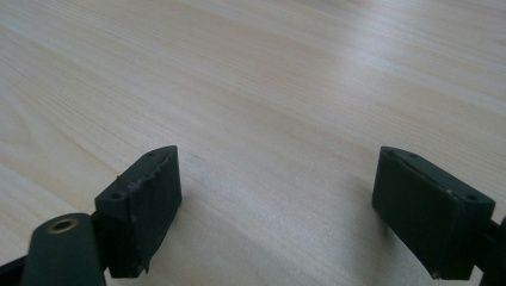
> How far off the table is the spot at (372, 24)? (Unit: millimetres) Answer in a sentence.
It's 0 millimetres up.
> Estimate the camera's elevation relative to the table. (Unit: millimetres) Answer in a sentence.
The camera is at 100 millimetres.
